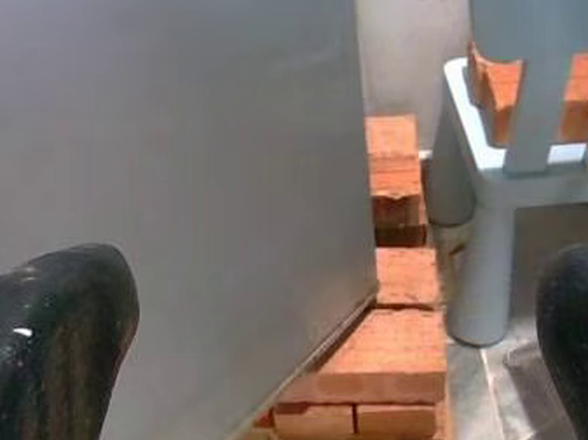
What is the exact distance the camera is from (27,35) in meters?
0.375

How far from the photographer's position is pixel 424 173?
1043 millimetres

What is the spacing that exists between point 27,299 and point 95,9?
36.4cm

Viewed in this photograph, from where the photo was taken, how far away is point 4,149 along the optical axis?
1.252ft

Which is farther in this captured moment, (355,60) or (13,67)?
(355,60)

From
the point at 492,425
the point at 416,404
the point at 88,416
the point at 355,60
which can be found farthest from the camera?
the point at 492,425

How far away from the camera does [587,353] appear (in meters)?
0.087

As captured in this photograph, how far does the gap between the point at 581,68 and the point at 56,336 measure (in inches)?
30.74

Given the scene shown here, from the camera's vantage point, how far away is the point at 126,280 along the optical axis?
0.331ft

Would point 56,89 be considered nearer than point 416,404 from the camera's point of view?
Yes

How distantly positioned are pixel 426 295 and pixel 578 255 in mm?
732

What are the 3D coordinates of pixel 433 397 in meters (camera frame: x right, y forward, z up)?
(0.152, 0.777, -0.197)

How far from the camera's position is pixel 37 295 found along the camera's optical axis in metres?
0.076

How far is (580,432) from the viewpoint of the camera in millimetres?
89

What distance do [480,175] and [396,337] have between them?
222 mm

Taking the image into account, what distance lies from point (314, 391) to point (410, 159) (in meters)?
0.356

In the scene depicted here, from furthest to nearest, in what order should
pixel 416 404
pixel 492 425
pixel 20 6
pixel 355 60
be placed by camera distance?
1. pixel 492 425
2. pixel 416 404
3. pixel 355 60
4. pixel 20 6

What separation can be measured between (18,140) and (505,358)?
81.7cm

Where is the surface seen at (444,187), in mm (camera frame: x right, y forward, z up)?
(209, 1007, 44)

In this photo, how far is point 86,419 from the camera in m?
0.087

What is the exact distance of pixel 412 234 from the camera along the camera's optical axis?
0.960 meters

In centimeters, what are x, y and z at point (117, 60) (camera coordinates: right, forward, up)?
(-10.8, 42.8, 9.6)

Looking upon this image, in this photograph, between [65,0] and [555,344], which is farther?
[65,0]
